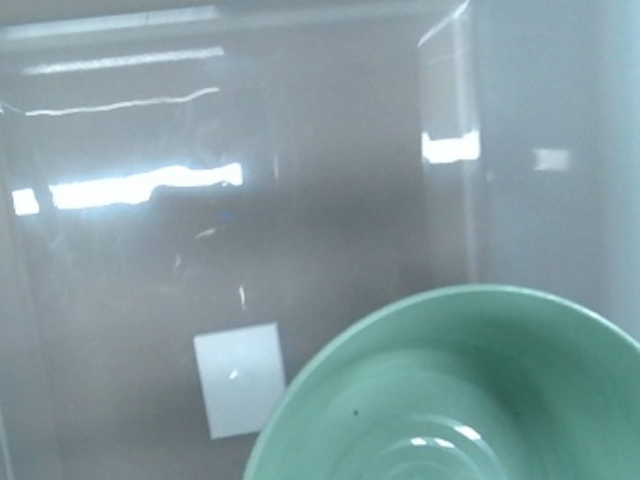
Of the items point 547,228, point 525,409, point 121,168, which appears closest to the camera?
point 525,409

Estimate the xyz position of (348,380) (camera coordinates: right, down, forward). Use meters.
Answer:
(0.008, 0.039, 0.181)

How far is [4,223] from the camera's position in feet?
0.864

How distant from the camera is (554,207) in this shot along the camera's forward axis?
0.291 m

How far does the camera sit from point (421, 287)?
28.6cm

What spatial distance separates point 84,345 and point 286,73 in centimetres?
14.0

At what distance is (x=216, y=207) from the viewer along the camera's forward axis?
0.274 meters

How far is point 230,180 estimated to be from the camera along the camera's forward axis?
27.4 cm

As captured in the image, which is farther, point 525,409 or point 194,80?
point 194,80

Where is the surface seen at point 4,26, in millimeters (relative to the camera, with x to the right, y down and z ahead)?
(-123, -83, 257)

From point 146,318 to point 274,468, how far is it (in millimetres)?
125

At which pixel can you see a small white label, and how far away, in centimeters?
(240, 382), 27.8 centimeters

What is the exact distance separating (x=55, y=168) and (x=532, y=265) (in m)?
0.205

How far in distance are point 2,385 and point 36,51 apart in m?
0.138

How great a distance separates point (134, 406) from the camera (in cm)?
27.3

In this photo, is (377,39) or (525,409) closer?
(525,409)

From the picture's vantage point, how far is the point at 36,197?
0.264 meters

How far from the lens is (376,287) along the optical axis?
28.3 centimetres
